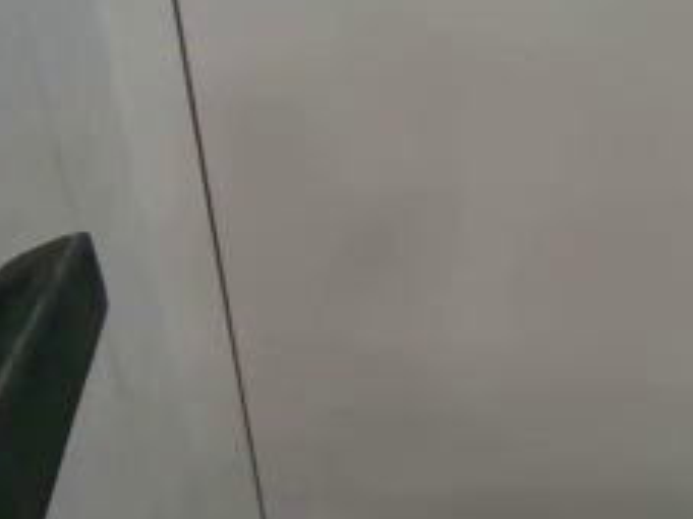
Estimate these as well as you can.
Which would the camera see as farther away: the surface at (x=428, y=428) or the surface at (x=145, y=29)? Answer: the surface at (x=428, y=428)
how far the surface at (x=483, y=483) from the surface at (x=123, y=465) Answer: about 24.1cm
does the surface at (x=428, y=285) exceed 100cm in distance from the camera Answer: no
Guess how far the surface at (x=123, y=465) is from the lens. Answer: about 45.8cm
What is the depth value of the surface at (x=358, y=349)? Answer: about 53.8cm
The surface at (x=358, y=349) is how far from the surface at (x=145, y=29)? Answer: about 20.4cm
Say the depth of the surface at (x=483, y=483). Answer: about 60.4cm
